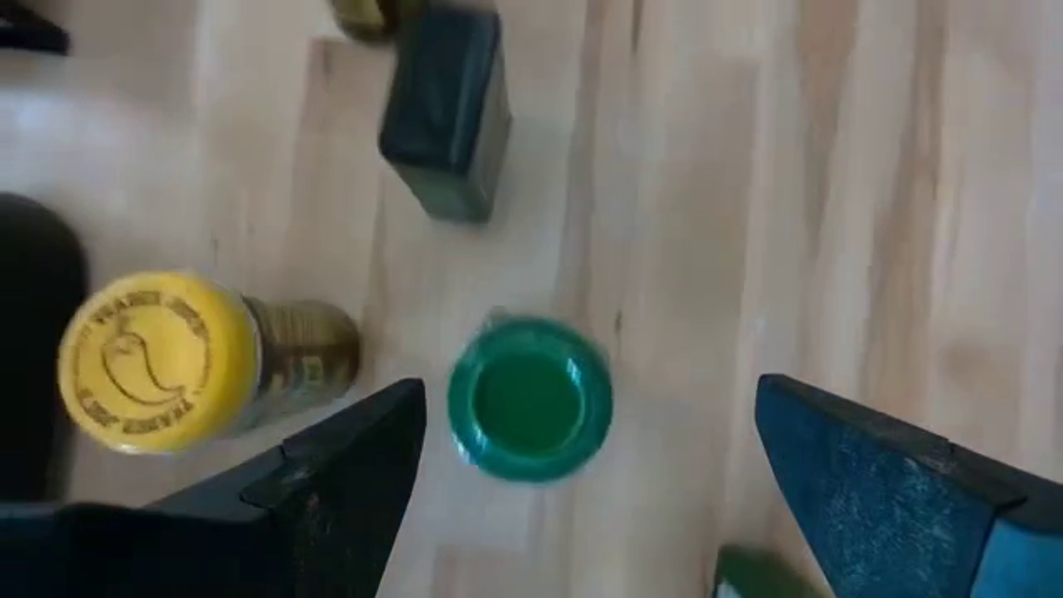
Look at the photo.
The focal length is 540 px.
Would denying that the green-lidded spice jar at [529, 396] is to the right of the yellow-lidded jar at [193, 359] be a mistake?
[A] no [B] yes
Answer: [B] yes
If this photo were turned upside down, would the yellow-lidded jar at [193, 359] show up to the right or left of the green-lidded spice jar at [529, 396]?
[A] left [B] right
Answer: [B] right
